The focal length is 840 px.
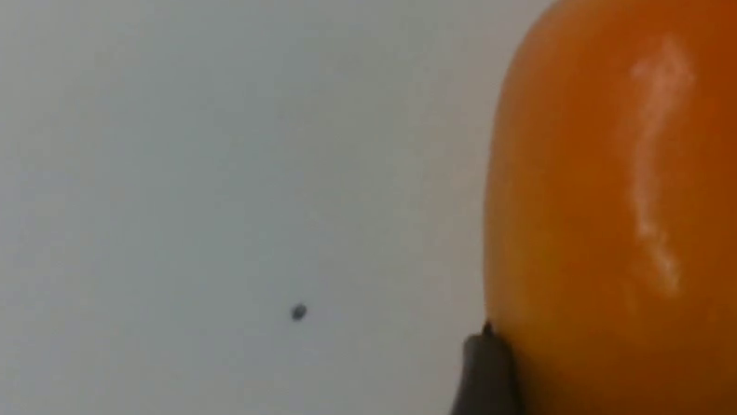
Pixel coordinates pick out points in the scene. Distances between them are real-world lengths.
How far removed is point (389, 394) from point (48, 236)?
0.065m

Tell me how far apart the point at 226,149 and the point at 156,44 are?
0.021 m

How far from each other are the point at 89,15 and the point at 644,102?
0.092 meters

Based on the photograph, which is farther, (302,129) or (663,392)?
(302,129)

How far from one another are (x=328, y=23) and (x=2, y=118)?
0.183 feet

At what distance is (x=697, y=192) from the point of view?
9.2 centimetres

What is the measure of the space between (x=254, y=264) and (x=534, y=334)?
0.199ft

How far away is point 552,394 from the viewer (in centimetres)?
10.3

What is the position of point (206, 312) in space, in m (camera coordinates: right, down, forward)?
(-0.028, 0.018, 0.149)

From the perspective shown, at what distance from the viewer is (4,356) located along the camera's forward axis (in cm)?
14.5

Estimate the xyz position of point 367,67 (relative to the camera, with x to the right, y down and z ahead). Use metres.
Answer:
(0.000, -0.025, 0.148)

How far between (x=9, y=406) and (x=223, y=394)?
35mm

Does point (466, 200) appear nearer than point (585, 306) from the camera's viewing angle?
No

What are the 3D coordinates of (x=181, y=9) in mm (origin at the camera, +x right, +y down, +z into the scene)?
(-31, -33, 143)

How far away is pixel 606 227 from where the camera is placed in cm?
9.6

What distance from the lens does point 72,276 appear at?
0.475 ft

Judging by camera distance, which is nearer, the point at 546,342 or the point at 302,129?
the point at 546,342

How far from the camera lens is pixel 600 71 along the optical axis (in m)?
0.101

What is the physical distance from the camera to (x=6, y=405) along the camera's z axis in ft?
0.477

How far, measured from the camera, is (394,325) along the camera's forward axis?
0.505 ft

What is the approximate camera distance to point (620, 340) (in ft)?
0.311
